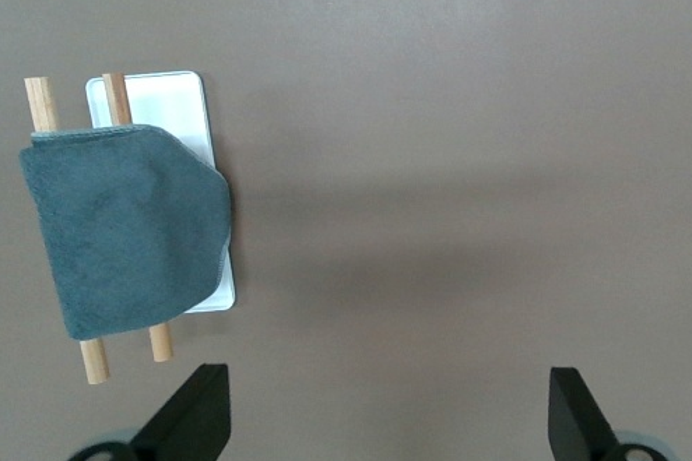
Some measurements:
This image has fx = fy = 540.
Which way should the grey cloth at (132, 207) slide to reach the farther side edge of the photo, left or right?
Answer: Right
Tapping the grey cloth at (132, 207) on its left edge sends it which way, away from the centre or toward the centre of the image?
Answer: Toward the centre
